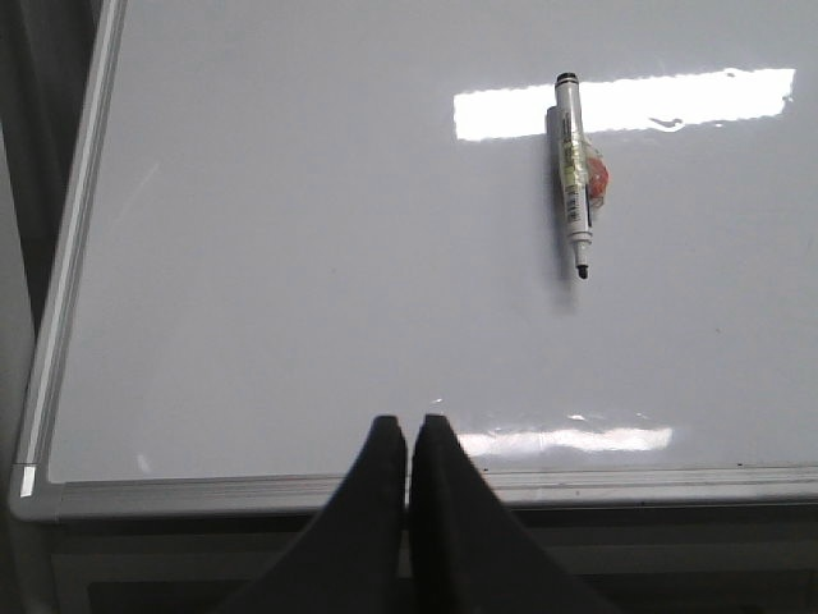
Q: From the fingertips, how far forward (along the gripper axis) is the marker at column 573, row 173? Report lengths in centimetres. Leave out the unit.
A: 27.4
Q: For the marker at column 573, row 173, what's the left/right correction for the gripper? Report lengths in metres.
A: 0.101 to the right
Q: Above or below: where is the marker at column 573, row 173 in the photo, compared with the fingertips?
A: above
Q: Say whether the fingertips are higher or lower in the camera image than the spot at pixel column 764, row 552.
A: higher
